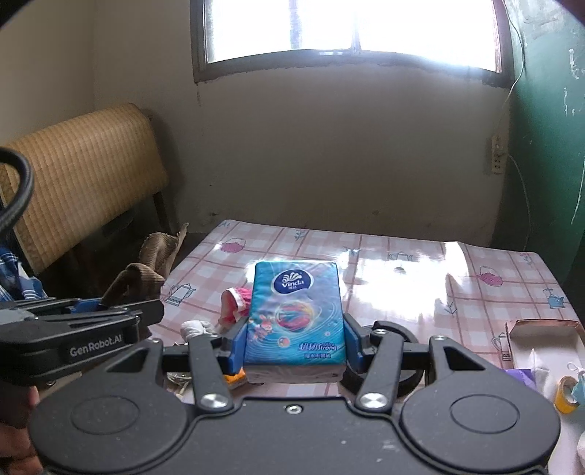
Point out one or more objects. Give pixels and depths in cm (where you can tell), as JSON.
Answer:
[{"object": "open cardboard box", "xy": [540, 329]}, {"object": "blue Vinda tissue pack", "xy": [296, 311], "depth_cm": 12.3}, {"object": "purple pack", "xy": [521, 376]}, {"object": "black round lid", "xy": [405, 368]}, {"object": "yellow tape roll", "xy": [565, 394]}]

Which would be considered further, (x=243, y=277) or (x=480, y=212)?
(x=480, y=212)

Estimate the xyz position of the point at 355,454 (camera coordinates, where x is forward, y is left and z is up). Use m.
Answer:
(0.041, -0.011, -0.037)

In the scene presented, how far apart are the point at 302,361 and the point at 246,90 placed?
1.15m

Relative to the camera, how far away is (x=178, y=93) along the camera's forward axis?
1.00 metres

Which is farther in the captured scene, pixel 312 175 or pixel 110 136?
pixel 312 175

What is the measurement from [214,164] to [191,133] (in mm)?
193

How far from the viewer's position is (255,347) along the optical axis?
0.365ft

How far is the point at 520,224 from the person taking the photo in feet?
2.64

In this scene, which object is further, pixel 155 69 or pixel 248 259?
pixel 155 69

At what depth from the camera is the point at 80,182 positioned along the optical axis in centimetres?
69.5

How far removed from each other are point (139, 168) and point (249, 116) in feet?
1.67

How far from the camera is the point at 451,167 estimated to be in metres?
0.96

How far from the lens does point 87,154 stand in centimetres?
70.2

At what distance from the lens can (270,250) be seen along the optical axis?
0.58 meters

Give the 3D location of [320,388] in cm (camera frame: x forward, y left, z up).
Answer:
(29.2, -3.0, -15.3)

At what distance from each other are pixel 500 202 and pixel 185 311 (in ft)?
4.28

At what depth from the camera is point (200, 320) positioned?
0.42 metres
